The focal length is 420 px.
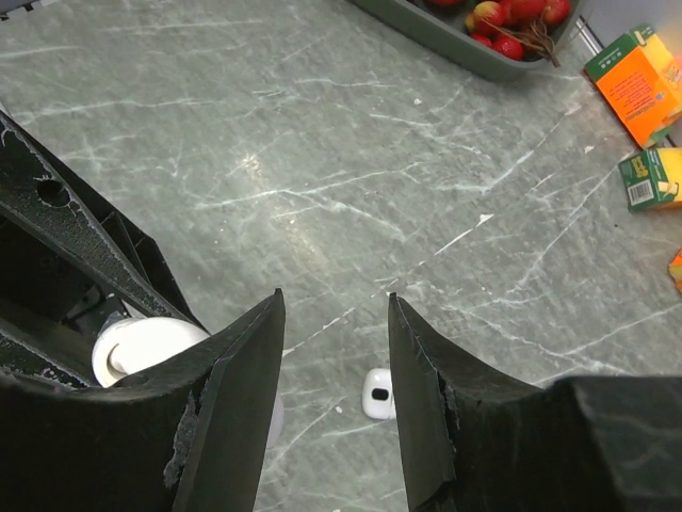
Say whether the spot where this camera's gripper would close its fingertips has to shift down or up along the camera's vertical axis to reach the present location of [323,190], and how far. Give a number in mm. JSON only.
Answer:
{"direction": "up", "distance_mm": 95}

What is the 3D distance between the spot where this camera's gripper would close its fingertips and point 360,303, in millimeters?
347

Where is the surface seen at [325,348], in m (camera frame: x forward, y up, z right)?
(0.478, -0.108, -0.027)

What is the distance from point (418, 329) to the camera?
109 mm

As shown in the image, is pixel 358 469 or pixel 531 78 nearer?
pixel 358 469

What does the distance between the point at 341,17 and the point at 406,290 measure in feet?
1.224

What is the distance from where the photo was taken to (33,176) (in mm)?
130

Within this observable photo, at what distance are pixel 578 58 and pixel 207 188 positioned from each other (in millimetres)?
558

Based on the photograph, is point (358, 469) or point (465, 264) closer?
point (358, 469)

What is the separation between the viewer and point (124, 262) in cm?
14.3

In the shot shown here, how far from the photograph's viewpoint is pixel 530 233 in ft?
1.791

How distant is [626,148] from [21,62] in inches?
30.97

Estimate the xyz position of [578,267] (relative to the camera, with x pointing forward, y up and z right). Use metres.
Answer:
(0.548, -0.018, 0.302)

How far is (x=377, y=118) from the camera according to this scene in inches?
21.25

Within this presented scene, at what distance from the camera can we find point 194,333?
132 millimetres

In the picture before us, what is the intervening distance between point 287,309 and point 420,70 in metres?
0.362

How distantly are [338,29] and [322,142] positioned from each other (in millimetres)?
164

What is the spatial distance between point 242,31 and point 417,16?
0.726ft

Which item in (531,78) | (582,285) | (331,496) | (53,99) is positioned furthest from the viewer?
(531,78)

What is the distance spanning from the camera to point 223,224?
1.589 feet

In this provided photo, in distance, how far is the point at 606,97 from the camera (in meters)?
0.592

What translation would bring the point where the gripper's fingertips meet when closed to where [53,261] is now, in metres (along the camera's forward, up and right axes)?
(0.020, 0.015, -0.115)

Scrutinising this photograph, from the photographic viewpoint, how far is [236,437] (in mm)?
91

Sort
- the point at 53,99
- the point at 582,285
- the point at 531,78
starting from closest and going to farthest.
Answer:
1. the point at 53,99
2. the point at 582,285
3. the point at 531,78

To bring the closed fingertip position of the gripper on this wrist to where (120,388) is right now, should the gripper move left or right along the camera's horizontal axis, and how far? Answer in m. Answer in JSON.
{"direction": "left", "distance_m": 0.034}

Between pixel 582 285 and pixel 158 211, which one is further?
pixel 582 285

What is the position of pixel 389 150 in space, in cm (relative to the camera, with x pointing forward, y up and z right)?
(53.5, 13.1, 5.2)
